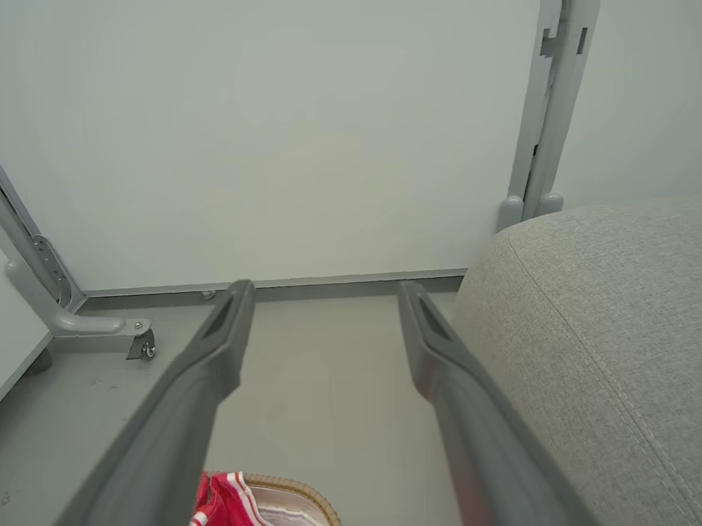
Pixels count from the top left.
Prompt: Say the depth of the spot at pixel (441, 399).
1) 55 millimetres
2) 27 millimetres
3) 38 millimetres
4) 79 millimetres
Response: 4

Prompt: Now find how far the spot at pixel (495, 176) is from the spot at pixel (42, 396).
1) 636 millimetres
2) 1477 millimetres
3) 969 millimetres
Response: 3

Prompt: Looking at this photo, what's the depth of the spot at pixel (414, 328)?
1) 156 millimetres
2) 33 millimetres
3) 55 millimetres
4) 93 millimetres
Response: 4

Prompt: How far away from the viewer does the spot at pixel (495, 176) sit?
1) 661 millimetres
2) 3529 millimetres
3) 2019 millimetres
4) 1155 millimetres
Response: 1

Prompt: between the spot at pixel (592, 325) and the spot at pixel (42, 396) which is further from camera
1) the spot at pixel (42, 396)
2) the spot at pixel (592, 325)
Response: 1

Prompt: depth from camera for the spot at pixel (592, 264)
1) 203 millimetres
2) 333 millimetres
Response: 2

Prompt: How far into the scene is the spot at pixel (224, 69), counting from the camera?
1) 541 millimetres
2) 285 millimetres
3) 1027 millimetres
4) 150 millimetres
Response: 1

